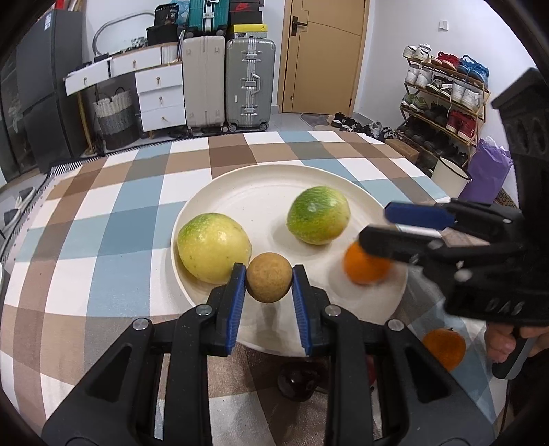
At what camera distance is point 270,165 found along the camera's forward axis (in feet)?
0.758

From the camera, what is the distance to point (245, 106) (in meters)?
1.390

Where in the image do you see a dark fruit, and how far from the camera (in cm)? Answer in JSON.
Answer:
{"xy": [297, 381], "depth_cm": 8.7}

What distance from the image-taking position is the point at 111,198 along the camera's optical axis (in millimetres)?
216

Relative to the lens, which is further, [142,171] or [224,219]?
[142,171]

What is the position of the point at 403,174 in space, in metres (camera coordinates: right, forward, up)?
(0.237, 0.313, 0.071)

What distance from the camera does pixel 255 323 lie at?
12.7cm

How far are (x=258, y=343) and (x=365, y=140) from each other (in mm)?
442

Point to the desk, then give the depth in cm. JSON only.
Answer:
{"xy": [113, 213], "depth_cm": 19.7}

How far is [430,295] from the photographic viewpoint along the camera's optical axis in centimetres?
14.6

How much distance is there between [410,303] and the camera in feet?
0.466

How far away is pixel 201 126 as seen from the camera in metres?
1.435

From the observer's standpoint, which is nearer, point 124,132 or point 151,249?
point 151,249

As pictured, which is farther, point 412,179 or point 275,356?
point 412,179

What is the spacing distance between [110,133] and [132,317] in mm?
1695

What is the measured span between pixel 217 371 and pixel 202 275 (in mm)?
65

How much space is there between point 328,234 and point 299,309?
3.17 inches

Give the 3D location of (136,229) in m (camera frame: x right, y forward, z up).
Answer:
(-0.135, 0.184, -0.016)

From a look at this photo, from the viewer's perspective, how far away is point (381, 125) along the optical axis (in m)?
1.793
